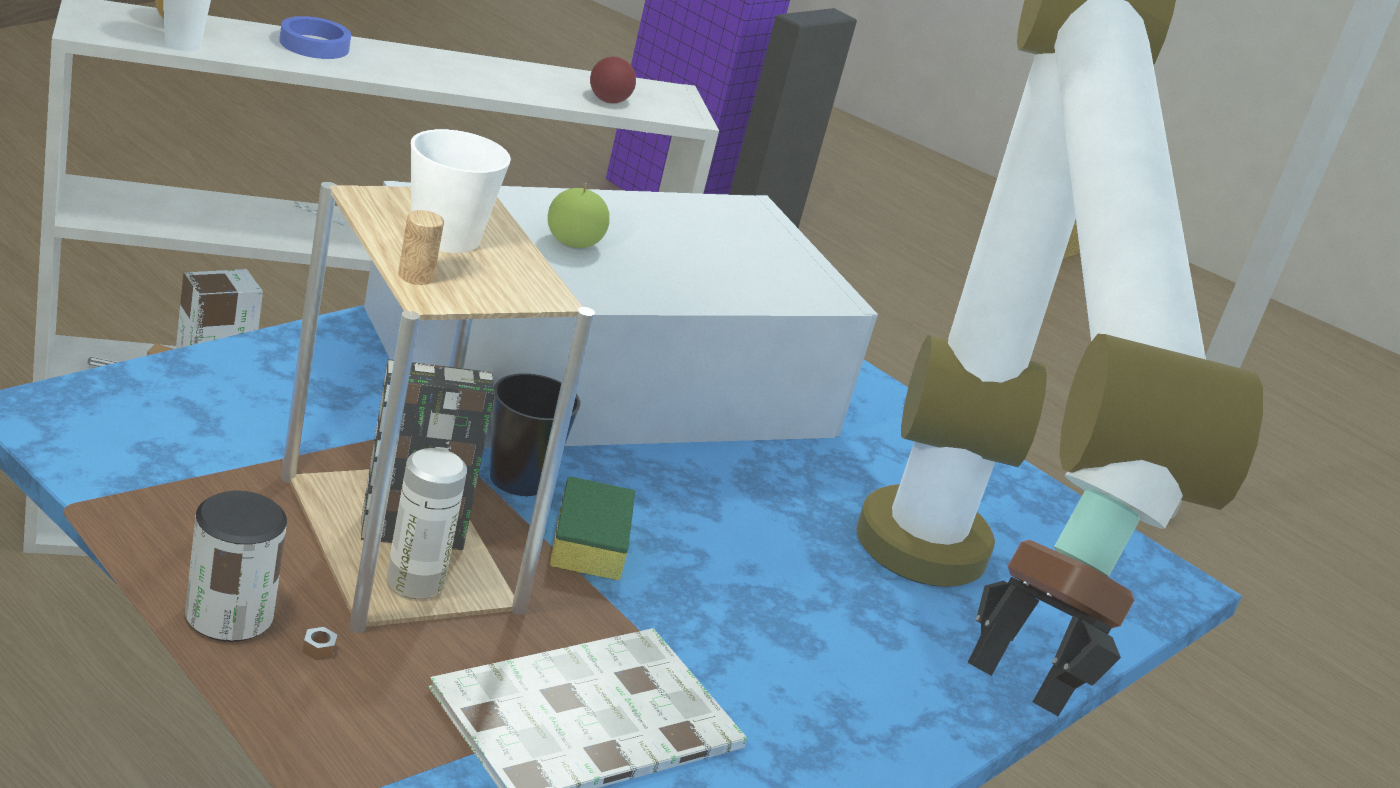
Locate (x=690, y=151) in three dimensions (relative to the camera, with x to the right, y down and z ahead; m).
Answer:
(-0.014, -0.361, 2.664)

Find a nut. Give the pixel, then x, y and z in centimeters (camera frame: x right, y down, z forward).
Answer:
[319, 643], at (-32.3, 21.2, 151.9)

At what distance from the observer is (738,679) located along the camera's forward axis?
1631 millimetres

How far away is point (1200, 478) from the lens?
51.93 inches

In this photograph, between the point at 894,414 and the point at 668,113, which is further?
the point at 668,113

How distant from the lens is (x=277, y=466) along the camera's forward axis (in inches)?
69.03

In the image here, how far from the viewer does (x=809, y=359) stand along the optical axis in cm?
197.9

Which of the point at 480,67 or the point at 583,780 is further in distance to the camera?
the point at 480,67

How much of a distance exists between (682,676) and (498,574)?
0.679 ft

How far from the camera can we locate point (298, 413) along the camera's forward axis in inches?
66.74

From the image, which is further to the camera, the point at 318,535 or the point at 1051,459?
the point at 1051,459

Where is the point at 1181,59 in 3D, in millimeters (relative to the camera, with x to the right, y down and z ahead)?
(1276, -886, 4743)

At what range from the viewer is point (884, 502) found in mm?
1891

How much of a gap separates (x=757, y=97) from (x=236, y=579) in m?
2.744

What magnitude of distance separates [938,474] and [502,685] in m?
0.523

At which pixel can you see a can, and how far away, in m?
[235, 565], 1.471 m

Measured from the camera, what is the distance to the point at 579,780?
4.762 ft

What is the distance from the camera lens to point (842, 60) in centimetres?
410.4

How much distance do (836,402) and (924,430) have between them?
26.7 cm
